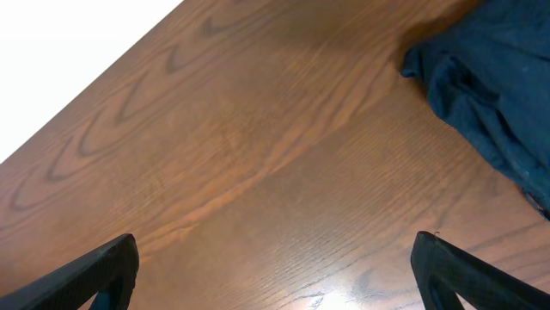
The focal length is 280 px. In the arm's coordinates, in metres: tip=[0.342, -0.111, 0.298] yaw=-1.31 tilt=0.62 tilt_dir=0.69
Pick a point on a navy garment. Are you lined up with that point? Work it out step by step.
Navy garment: pixel (479, 65)
Where the gripper would land if lowered straight down: (336, 206)
Offset right in the picture ~ 0.169 m
Offset up in the picture ~ 0.166 m
Picture right, in the arm's axes = (cos(yaw), sin(yaw)) = (cos(-1.31), sin(-1.31)) = (0.258, -0.966)
Picture up, in the arm's axes = (-sin(yaw), cos(yaw)) = (0.966, 0.258)
Move = offset right * picture right + offset up * picture up = 0.169 * (0.258, -0.966) + 0.166 * (0.966, 0.258) = (0.204, -0.120) m
Goal = tip + move = (0.342, -0.111) + (0.204, -0.120) = (0.546, -0.231) m
Length of the move = sqrt(0.204**2 + (-0.120)**2) = 0.237 m
Lined up (within 0.02 m)? 0.237 >= 0.02, so no
